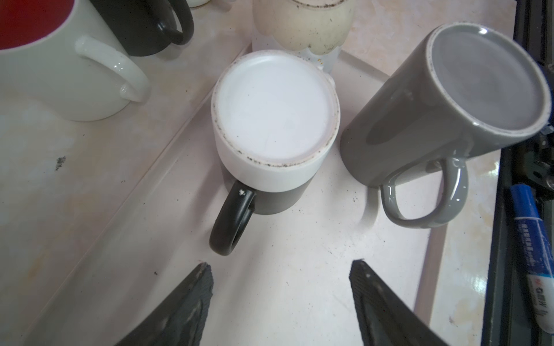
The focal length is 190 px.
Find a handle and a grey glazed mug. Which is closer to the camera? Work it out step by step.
Handle: at (237, 209), depth ≈ 12.3 cm
Grey glazed mug: at (462, 101), depth ≈ 10.2 cm
Compare the depths: 10.2 < 12.3
Answer: grey glazed mug
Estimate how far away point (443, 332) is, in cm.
17.3
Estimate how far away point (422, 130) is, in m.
0.12
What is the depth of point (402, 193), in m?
0.21
